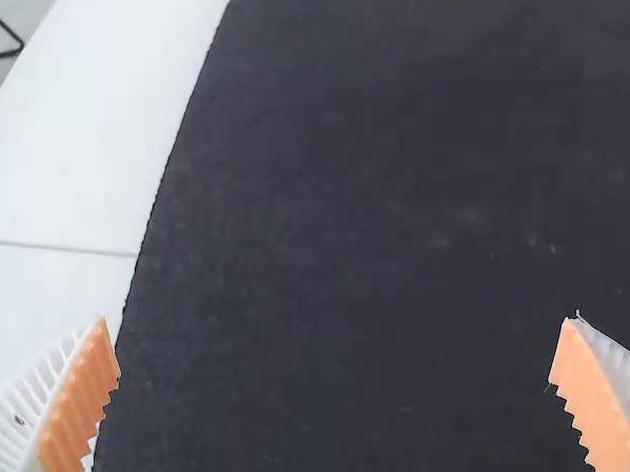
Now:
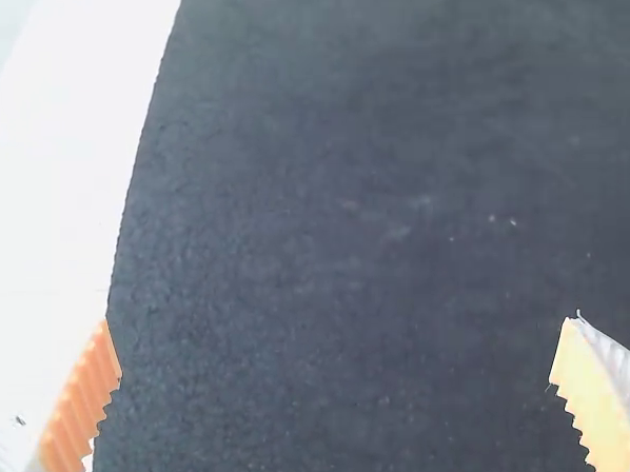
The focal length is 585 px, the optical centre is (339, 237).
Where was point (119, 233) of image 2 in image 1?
[158, 201]
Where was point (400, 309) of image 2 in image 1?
[431, 318]
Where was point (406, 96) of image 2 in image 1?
[462, 106]
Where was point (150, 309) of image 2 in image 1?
[179, 282]
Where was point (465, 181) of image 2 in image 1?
[510, 200]
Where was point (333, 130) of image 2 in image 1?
[387, 129]
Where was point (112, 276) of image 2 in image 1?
[142, 243]
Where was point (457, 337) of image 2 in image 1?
[482, 354]
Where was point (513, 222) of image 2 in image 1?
[553, 247]
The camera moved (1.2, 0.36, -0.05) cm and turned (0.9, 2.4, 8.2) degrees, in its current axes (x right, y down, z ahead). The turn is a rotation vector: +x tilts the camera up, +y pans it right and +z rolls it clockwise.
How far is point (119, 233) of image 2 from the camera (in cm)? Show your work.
Same point in image 1: (158, 201)
Lens distortion: too large to triangulate
Depth ~ 43.4 cm
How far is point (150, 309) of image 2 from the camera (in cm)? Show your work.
Same point in image 1: (179, 282)
Lens distortion: too large to triangulate
Depth ~ 39.7 cm
